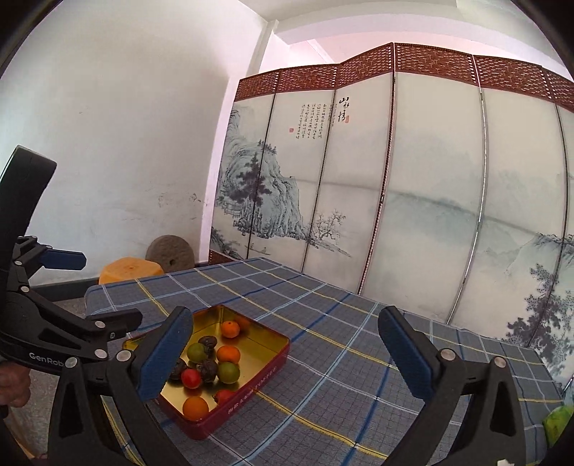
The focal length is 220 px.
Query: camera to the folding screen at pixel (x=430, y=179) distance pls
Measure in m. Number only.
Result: 0.816
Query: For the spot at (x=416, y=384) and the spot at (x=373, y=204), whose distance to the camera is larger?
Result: spot at (x=373, y=204)
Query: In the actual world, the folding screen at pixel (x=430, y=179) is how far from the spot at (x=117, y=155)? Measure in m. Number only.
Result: 1.936
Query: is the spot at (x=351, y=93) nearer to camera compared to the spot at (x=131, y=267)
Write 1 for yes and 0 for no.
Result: 0
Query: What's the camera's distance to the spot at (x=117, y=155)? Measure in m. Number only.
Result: 1.156
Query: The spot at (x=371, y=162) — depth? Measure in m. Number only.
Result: 1.013
